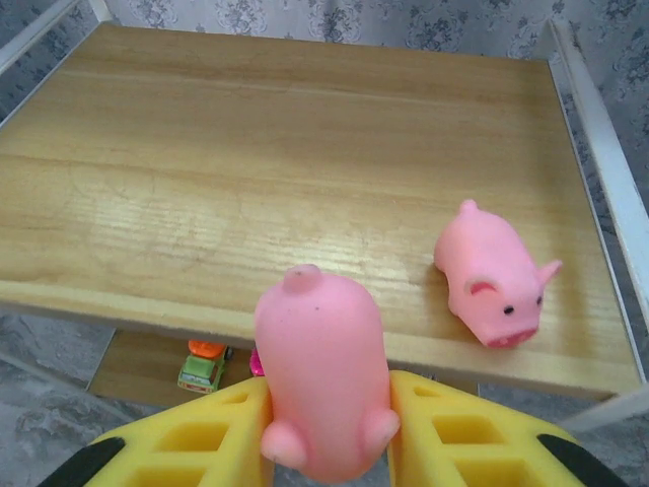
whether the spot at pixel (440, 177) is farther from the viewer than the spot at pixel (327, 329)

Yes.

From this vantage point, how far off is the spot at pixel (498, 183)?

About 7.2 inches.

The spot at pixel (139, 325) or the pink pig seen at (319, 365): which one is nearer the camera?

The pink pig seen at (319, 365).

